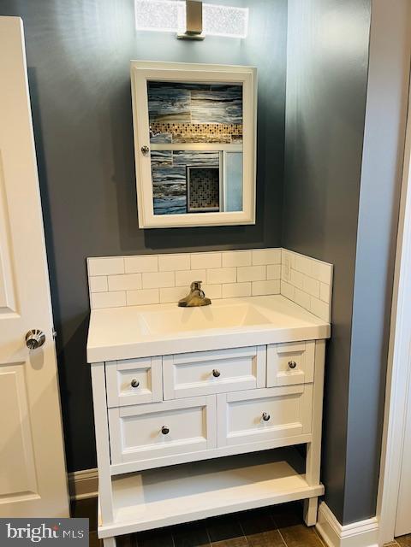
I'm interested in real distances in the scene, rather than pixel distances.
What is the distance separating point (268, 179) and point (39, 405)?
4.80ft

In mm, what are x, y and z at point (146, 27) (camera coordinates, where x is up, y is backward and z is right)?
(1040, -1707, -248)

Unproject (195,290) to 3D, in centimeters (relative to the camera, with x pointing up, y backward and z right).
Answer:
(-8, -192, -5)

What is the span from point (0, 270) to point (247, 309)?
3.55ft

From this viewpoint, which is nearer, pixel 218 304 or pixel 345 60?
pixel 345 60

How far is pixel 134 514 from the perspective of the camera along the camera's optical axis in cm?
158

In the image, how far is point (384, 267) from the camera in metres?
1.47

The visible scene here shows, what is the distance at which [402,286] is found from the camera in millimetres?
1477

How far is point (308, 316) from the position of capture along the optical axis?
1.71m

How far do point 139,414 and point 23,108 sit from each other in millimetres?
1213

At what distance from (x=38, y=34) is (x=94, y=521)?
2113 millimetres

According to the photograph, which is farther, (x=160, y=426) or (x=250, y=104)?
(x=250, y=104)

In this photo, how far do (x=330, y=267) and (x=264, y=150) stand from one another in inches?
28.6

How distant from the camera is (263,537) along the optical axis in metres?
1.74

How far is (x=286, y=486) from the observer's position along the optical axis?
5.63 ft

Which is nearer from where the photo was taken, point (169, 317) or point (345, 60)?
point (345, 60)

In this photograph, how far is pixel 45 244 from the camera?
178 cm

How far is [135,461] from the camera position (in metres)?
1.51

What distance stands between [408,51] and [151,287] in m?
1.37

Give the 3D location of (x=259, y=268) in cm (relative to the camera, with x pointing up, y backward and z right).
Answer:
(2, -206, 28)

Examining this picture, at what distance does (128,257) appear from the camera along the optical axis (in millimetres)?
1884
